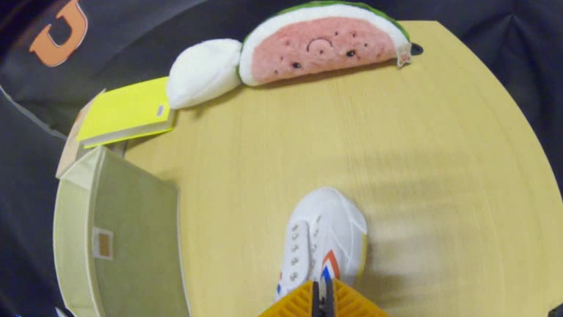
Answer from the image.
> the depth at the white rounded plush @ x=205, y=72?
35.5 centimeters.
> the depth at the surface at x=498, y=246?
14.1 centimeters.
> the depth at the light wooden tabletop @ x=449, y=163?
20.6 centimeters.
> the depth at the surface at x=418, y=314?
14.0 centimeters.
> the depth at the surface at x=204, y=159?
33.4 centimeters.
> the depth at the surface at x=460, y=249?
15.8 centimeters.
